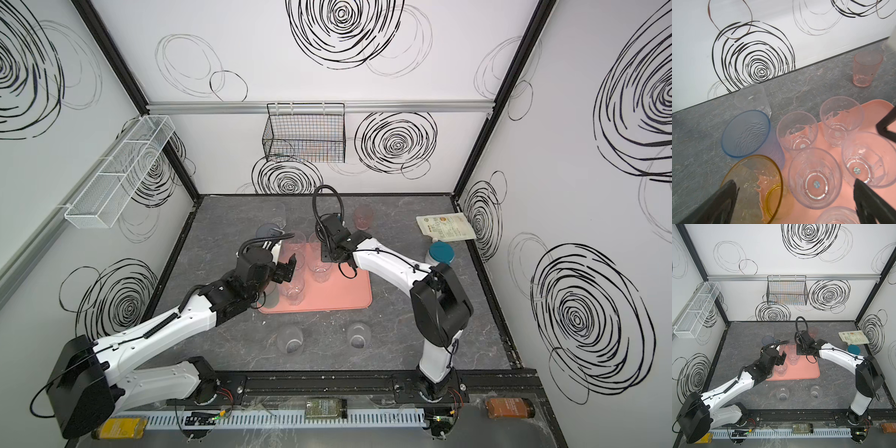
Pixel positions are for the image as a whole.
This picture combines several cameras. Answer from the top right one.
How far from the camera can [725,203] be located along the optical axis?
8.3 cm

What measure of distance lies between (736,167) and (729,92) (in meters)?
0.46

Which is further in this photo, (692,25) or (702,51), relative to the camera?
(702,51)

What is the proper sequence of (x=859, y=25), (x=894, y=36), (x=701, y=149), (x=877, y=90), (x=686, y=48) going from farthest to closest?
(x=859, y=25), (x=686, y=48), (x=701, y=149), (x=877, y=90), (x=894, y=36)

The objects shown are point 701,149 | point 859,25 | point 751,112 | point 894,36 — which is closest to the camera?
point 894,36

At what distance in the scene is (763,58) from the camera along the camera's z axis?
0.52m

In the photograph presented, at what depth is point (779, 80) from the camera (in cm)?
50.6

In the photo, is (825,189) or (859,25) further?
(859,25)

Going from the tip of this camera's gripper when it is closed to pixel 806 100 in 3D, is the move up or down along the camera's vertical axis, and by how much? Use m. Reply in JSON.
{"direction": "up", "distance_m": 0.088}

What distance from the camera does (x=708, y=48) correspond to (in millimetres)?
463

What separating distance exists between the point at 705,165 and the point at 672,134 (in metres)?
0.21

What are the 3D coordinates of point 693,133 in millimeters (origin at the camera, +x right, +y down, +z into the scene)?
(-300, 66, 452)

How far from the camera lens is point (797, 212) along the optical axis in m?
0.24

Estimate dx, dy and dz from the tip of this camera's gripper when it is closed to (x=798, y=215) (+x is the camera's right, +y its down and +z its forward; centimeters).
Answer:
(2.1, 13.6, 14.6)

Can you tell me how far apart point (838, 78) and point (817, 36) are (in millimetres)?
186

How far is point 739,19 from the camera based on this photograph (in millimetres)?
420

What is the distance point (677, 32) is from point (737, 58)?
0.561 feet

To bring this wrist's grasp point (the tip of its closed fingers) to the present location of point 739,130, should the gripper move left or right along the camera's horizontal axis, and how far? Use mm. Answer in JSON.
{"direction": "left", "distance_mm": 89}

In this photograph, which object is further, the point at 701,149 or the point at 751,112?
the point at 701,149

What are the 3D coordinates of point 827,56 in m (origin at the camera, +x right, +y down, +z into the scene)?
(0.197, -0.232, 0.550)

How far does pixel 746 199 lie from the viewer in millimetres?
202

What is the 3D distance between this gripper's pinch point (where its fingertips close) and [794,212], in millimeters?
201

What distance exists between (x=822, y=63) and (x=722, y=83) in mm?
421

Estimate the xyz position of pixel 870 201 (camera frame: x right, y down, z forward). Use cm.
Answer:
(5.1, 4.9, 6.7)

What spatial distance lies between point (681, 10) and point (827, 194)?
1.920 ft

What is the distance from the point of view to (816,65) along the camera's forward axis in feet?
1.65

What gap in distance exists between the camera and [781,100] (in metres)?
0.44
